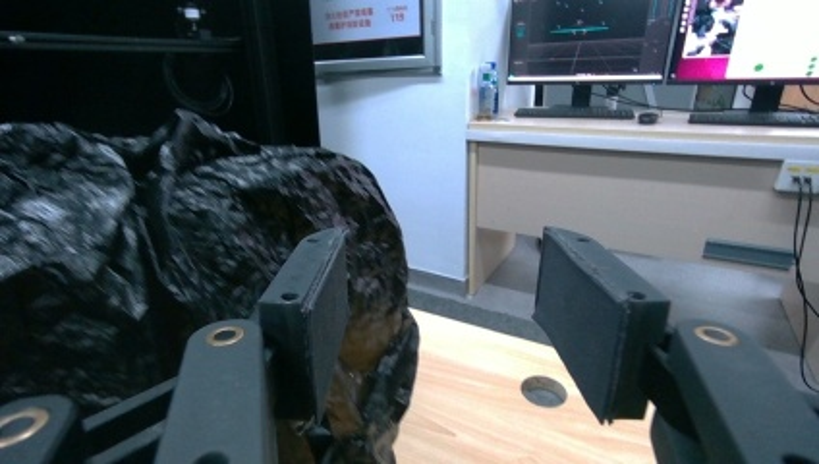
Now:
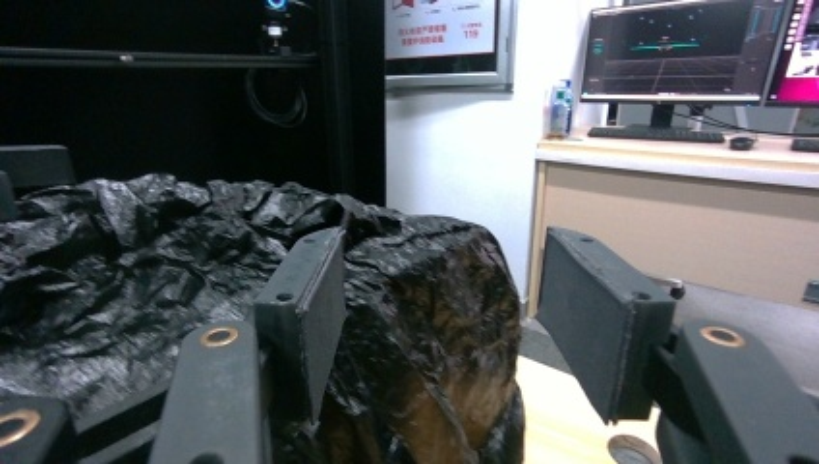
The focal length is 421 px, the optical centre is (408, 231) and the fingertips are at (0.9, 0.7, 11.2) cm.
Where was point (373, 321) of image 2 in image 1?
[215, 224]
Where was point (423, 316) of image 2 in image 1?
[283, 231]
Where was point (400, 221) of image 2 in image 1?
[261, 147]
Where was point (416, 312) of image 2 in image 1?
[274, 227]
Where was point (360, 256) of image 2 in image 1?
[209, 171]
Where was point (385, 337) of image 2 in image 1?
[229, 239]
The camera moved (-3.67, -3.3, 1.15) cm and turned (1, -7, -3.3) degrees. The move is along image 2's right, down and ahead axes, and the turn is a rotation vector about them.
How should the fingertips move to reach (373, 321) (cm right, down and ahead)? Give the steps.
Same point in image 1: (215, 224)
Lens distortion: small
Corrected for the turn = (215, 224) rotated by (-1, 7, 3.3) degrees = (275, 222)
Disparity in y = 222 − 321 = -99 px
Pixels from centre = 222 − 231 = -9 px
Depth = (focal length × move down − pixels from centre × move ahead) / disparity = (421 × (-3.3) − (-9) × 1.15) / (-99) = (-1389.3 − (-10.35)) / (-99) = -1378.95 / (-99) = 13.9 cm
Right of the camera = (x − centre x) × depth / focal length = (373 − 408) × 13.9 / 421 = -1.2 cm
Down from the camera = (y − centre y) × depth / focal length = (321 − 231) × 13.9 / 421 = 3.0 cm
Offset = (right, down, depth) − fingertips = (-1.2, 3.0, 13.9) − (0.9, 0.7, 11.2) = (-2.1, 2.3, 2.7) cm
Would closing now pinch that exact spot? no
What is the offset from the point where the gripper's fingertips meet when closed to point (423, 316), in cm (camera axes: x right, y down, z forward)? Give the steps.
Same point in image 1: (283, 231)
Lens distortion: small
Corrected for the turn = (283, 231) rotated by (-1, 7, 3.3) degrees = (337, 233)
Disparity in x = 337 − 423 = -86 px
Pixels from centre = 337 − 408 = -71 px
Depth = (focal length × move right − pixels from centre × move ahead) / disparity = (421 × (-3.67) − (-71) × 1.15) / (-86) = (-1545.07 − (-81.65)) / (-86) = -1463.42 / (-86) = 17.0 cm
Right of the camera = (x − centre x) × depth / focal length = (423 − 408) × 17.0 / 421 = 0.6 cm
Down from the camera = (y − centre y) × depth / focal length = (316 − 231) × 17.0 / 421 = 3.4 cm
Offset = (right, down, depth) − fingertips = (0.6, 3.4, 17.0) − (0.9, 0.7, 11.2) = (-0.3, 2.7, 5.8) cm
Would closing now pinch that exact spot? no
